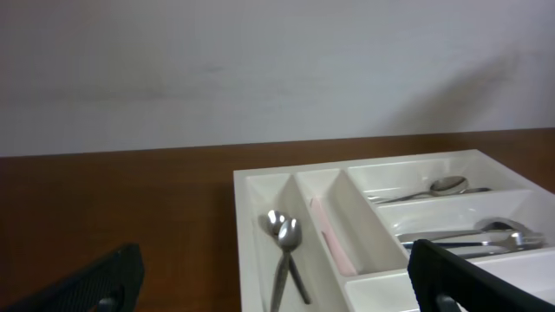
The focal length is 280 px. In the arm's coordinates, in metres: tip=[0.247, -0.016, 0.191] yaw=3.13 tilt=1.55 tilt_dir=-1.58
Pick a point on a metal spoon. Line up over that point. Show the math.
Metal spoon: pixel (290, 237)
Where the gripper would land: below the image
Error right in the image ≈ 0.016 m
Error up in the image ≈ 0.204 m
Image right, in the arm's axes = (cos(yaw), sin(yaw)) = (cos(3.13), sin(3.13)) = (-1.000, 0.012)
Image up, in the arm's axes = (-sin(yaw), cos(yaw)) = (-0.012, -1.000)
Move = error right × image right + error up × image up = 0.016 × (-1.000, 0.012) + 0.204 × (-0.012, -1.000) = (-0.018, -0.204) m
Target = tip + move = (0.247, -0.016) + (-0.018, -0.204) = (0.229, -0.220) m
Distance to move = √((-0.018)² + (-0.204)²) = 0.205 m
Lined up to begin with (within 0.02 m)? 0.205 ≥ 0.02, so no
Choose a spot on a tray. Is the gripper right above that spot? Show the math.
Tray: pixel (280, 189)
Where the gripper would land: below the image
Error right in the image ≈ 0.002 m
Error up in the image ≈ 0.302 m
Image right, in the arm's axes = (cos(yaw), sin(yaw)) = (cos(3.13), sin(3.13)) = (-1.000, 0.012)
Image up, in the arm's axes = (-sin(yaw), cos(yaw)) = (-0.012, -1.000)
Move = error right × image right + error up × image up = 0.002 × (-1.000, 0.012) + 0.302 × (-0.012, -1.000) = (-0.006, -0.302) m
Target = tip + move = (0.247, -0.016) + (-0.006, -0.302) = (0.241, -0.318) m
Distance to move = √((-0.006)² + (-0.302)²) = 0.302 m
Lined up (within 0.02 m)? 0.302 ≥ 0.02, so no
